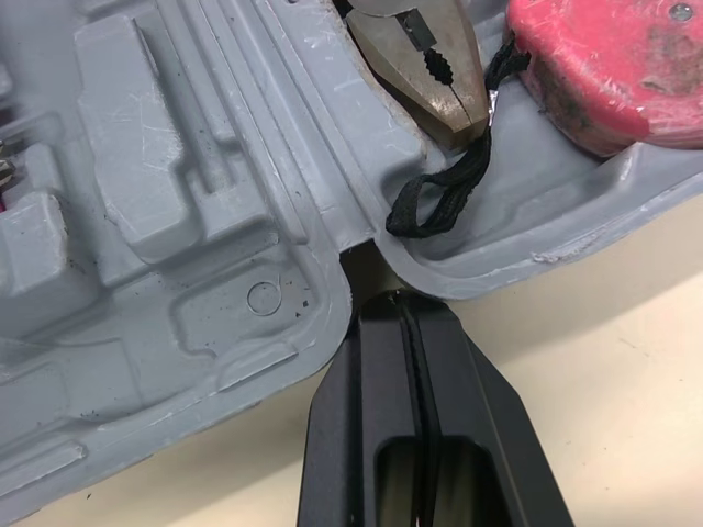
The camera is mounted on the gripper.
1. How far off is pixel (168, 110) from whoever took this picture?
about 0.100 m
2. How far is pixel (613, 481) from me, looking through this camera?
about 0.099 m
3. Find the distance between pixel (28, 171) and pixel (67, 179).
about 0.010 m
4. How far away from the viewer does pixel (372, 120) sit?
about 0.091 m
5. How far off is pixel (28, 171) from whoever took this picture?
about 0.107 m
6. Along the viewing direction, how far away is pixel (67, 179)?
about 0.107 m
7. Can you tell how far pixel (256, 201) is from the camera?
about 0.096 m
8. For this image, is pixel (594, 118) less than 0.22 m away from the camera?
yes
